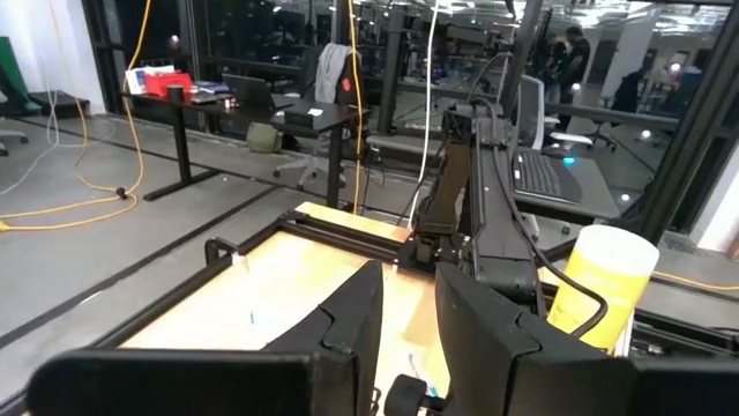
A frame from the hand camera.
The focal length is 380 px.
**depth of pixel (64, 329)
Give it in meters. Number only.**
1.65

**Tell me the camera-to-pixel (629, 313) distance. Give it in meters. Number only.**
0.58

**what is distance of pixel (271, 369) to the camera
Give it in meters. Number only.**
0.03

